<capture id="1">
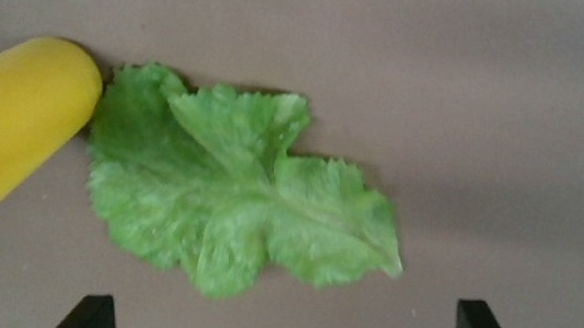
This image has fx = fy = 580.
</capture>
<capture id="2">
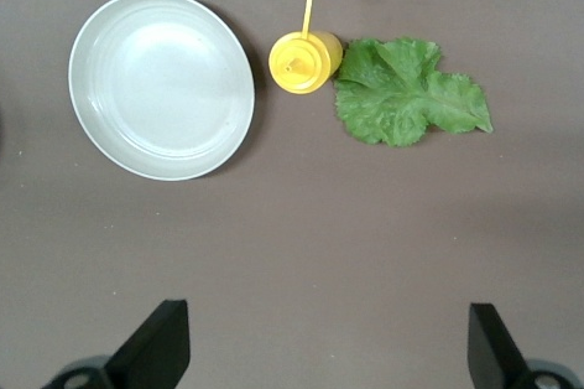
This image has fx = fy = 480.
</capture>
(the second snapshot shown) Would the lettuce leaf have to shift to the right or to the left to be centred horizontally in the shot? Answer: left
